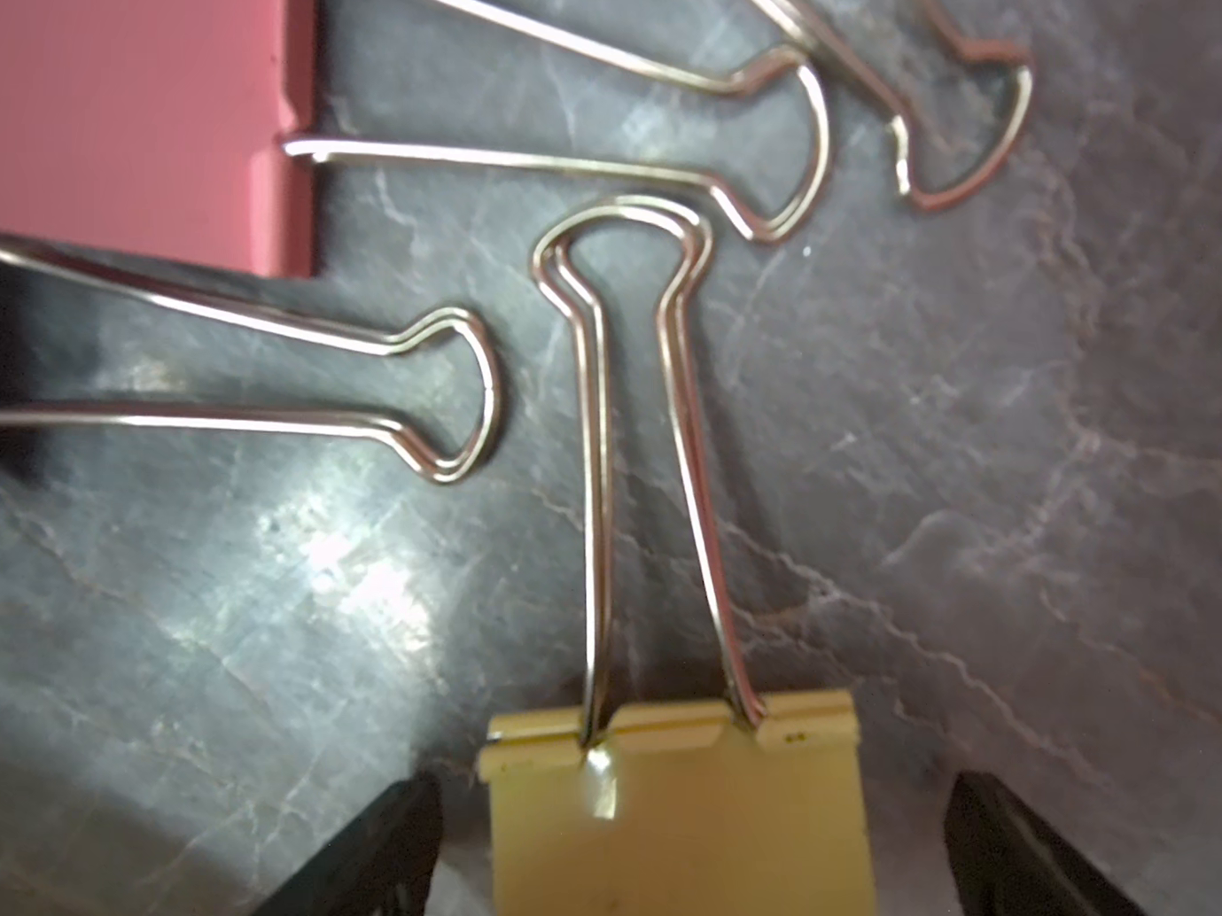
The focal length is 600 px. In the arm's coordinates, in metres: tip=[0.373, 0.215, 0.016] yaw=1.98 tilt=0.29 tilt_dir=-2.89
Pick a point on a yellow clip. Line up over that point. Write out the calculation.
Yellow clip: pixel (683, 865)
Spot straight below the gripper: (688, 819)
Gap right in the image ≈ -0.002 m
Gap up in the image ≈ 0.006 m, ignoring height (the point only appears below the landing spot because of the viewpoint)
Image right, in the arm's axes = (cos(yaw), sin(yaw)) = (cos(1.98), sin(1.98)) = (-0.398, 0.917)
Image up, in the arm's axes = (-sin(yaw), cos(yaw)) = (-0.917, -0.398)
Move = gap right * image right + gap up * image up = -0.002 * (-0.398, 0.917) + 0.006 * (-0.917, -0.398) = (-0.005, -0.004) m
Goal = tip + move = (0.373, 0.215) + (-0.005, -0.004) = (0.368, 0.211) m
Length of the move = sqrt((-0.005)^2 + (-0.004)^2) = 0.006 m
Lined up before moving (within 0.02 m)? 0.006 < 0.02, so yes
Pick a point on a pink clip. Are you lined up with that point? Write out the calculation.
Pink clip: pixel (85, 101)
Spot straight below the gripper: (688, 819)
Gap right in the image ≈ -0.071 m
Gap up in the image ≈ 0.094 m
Image right, in the arm's axes = (cos(yaw), sin(yaw)) = (cos(1.98), sin(1.98)) = (-0.398, 0.917)
Image up, in the arm's axes = (-sin(yaw), cos(yaw)) = (-0.917, -0.398)
Move = gap right * image right + gap up * image up = -0.071 * (-0.398, 0.917) + 0.094 * (-0.917, -0.398) = (-0.058, -0.103) m
Goal = tip + move = (0.373, 0.215) + (-0.058, -0.103) = (0.315, 0.112) m
Length of the move = sqrt((-0.058)^2 + (-0.103)^2) = 0.118 m
Lined up (within 0.02 m)? 0.118 >= 0.02, so no
